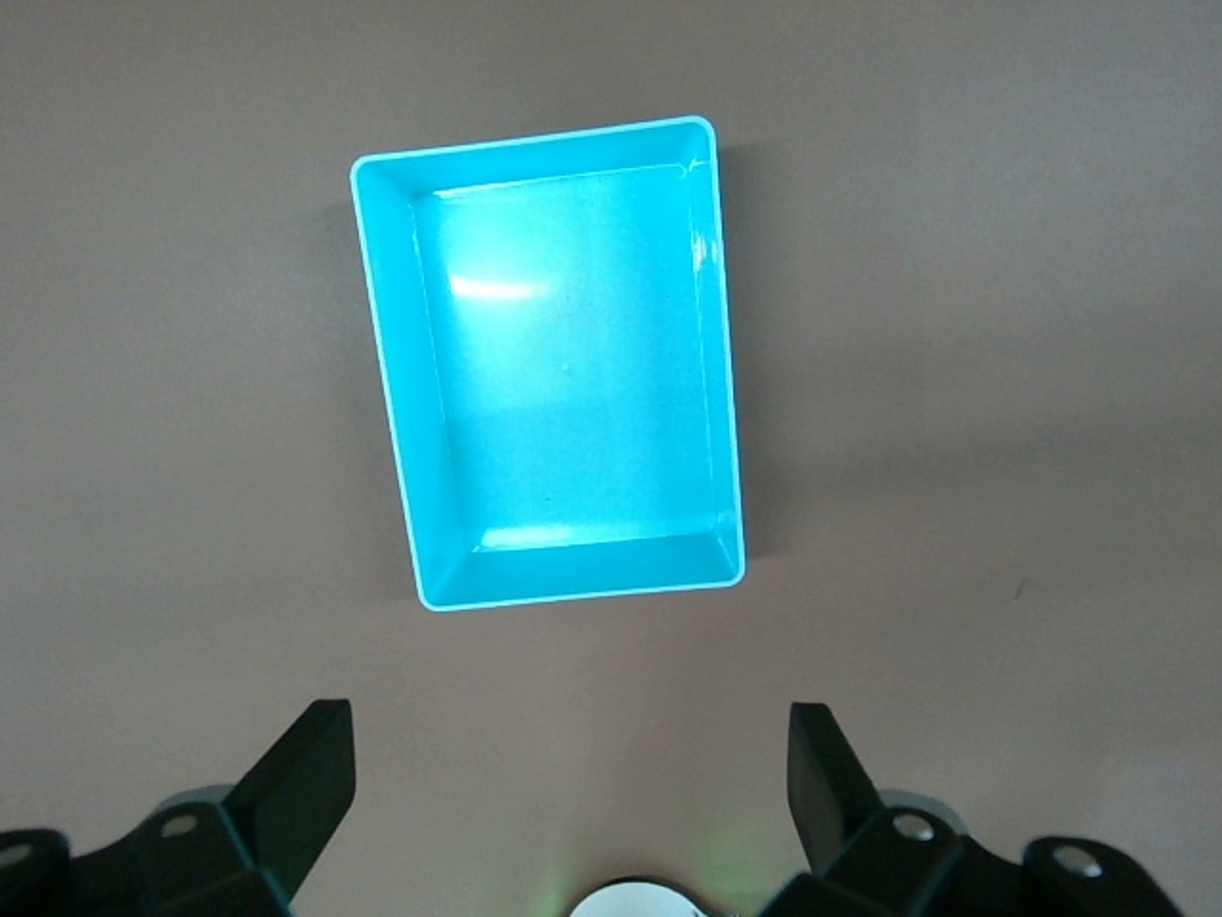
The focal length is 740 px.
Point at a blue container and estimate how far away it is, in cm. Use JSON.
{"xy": [545, 272], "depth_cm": 59.0}
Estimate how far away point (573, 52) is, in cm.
55.6
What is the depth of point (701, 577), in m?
0.55
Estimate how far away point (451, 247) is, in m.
0.59
